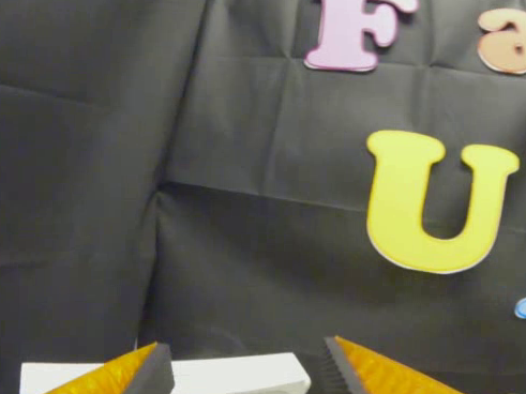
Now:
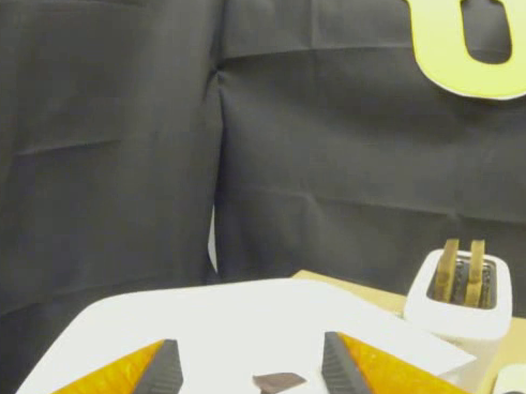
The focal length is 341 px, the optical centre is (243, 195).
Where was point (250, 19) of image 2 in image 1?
[203, 139]
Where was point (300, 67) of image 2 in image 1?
[246, 208]
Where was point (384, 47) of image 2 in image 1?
[337, 208]
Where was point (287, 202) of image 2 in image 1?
[211, 337]
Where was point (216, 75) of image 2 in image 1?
[156, 196]
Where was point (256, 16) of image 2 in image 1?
[211, 138]
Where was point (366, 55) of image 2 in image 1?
[318, 213]
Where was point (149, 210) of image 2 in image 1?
[72, 333]
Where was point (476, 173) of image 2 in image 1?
[402, 334]
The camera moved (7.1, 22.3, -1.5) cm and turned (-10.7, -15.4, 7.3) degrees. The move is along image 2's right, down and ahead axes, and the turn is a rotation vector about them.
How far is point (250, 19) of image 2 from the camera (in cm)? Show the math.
Same point in image 1: (203, 139)
Lens distortion: too large to triangulate
Estimated depth ≈ 81.5 cm
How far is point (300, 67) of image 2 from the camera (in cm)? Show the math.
Same point in image 1: (246, 208)
Lens distortion: too large to triangulate
Estimated depth ≈ 75.8 cm
